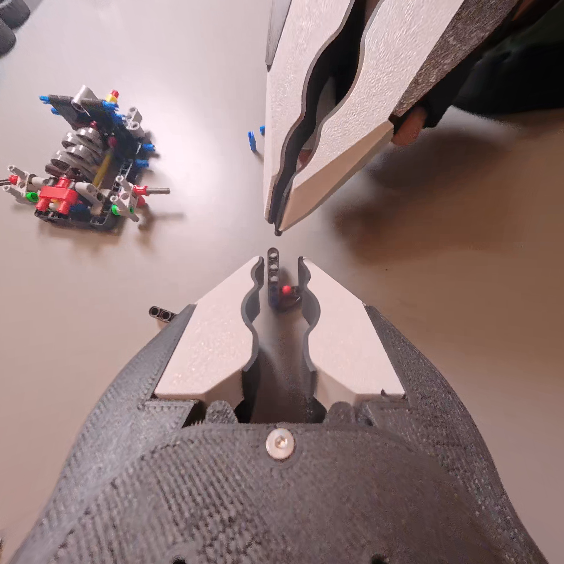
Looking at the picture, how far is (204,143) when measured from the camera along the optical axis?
19.7 centimetres

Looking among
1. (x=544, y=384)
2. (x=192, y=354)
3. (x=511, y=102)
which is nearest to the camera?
(x=192, y=354)

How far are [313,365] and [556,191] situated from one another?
232 millimetres

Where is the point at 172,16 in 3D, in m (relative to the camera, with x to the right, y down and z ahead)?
(-0.113, -0.273, 0.243)

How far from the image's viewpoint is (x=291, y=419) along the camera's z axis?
13.8 cm

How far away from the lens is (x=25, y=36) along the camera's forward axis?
0.243 metres

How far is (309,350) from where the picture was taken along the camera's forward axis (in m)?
0.076

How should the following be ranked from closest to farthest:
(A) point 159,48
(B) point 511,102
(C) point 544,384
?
(C) point 544,384
(B) point 511,102
(A) point 159,48

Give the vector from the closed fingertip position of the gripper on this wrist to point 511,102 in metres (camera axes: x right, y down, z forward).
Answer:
(0.180, -0.126, 0.033)

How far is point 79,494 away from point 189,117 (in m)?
0.247

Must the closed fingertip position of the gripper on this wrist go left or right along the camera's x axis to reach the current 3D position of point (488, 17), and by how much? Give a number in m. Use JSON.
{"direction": "right", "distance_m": 0.065}

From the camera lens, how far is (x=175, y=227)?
0.176 meters

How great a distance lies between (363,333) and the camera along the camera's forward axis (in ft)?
0.270

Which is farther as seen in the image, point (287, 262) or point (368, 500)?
point (287, 262)

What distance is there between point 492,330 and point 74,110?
0.317m

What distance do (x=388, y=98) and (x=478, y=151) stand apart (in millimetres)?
151

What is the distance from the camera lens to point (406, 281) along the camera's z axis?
6.23 inches

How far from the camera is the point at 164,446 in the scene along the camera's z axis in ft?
0.162

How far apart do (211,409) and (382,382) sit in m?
0.047

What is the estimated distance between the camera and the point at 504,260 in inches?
6.26

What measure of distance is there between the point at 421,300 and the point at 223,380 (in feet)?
0.457

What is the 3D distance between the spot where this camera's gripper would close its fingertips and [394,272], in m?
0.077

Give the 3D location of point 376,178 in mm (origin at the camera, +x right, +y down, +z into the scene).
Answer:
(72, -79, 181)

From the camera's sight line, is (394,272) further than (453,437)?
Yes

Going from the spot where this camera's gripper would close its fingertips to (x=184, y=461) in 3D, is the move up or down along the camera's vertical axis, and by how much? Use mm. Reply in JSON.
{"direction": "down", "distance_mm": 50}

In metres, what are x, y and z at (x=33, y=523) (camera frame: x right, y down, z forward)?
(-0.135, 0.132, 0.129)
